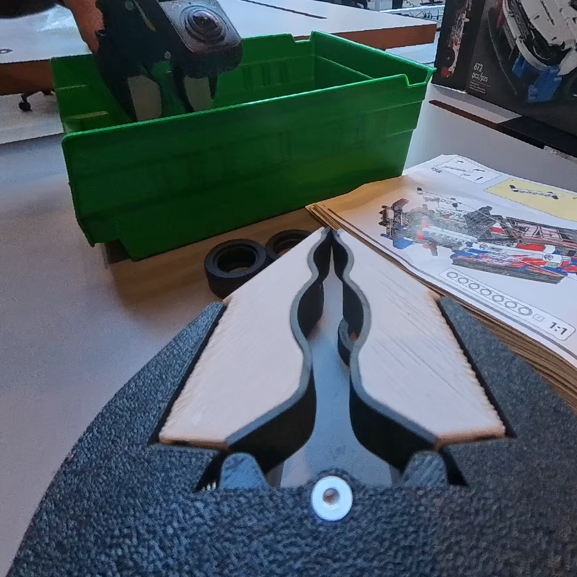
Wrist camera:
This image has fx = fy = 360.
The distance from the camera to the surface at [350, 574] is 1.8in.
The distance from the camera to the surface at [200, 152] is 9.7in.
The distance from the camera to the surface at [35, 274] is 11.5in.
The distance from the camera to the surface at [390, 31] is 23.1in.
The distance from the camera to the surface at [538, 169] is 13.7in.
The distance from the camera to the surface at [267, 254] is 10.0in.
